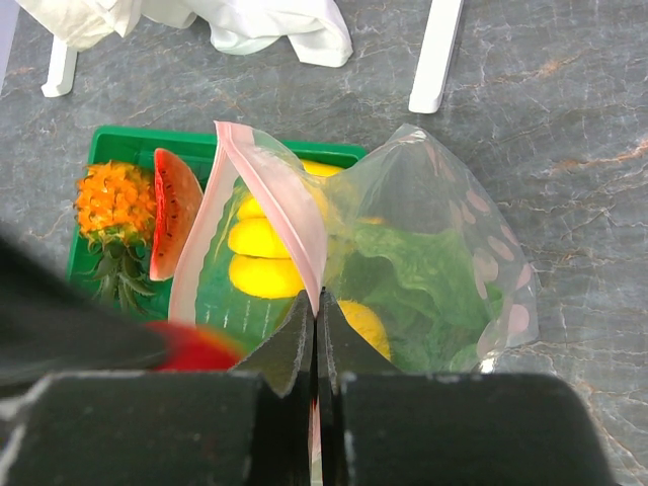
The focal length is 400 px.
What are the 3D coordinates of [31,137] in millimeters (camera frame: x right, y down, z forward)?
(-474, -174, 639)

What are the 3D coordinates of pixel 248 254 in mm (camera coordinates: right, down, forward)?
(-71, 10, 380)

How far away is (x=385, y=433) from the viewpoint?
31mm

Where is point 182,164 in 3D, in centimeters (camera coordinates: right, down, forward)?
(-16.6, -9.4, 47.0)

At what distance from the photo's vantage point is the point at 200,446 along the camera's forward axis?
0.03 meters

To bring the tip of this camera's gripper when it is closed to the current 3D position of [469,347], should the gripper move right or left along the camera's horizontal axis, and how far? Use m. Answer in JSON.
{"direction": "right", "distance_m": 0.141}

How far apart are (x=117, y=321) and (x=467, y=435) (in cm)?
12.1

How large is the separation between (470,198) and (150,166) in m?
0.41

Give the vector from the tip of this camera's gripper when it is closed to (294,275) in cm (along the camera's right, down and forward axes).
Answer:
(-2.3, 0.8, 20.3)

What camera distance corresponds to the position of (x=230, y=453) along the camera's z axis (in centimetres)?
3.1

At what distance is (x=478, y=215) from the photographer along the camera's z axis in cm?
39.2

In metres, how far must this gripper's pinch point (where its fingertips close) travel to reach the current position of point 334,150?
0.27

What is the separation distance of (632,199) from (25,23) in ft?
2.98

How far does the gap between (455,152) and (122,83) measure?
487 mm

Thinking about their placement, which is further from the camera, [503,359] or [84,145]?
[84,145]

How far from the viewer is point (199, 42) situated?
0.54m

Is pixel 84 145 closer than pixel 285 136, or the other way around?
pixel 285 136

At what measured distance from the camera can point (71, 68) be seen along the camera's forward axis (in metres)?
0.61

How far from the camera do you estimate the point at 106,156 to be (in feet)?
1.69

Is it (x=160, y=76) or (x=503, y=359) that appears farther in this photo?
(x=160, y=76)

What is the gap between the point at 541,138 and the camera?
384 mm

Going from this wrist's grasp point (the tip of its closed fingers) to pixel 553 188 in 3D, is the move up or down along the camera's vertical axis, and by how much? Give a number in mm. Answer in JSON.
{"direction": "up", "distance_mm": 74}

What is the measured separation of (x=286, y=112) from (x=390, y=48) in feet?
0.46

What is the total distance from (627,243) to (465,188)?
149 mm

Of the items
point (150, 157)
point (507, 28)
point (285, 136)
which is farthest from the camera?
point (150, 157)

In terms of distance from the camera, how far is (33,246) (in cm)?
61.7

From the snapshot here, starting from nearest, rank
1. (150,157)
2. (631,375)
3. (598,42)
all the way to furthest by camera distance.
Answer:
(631,375) → (598,42) → (150,157)
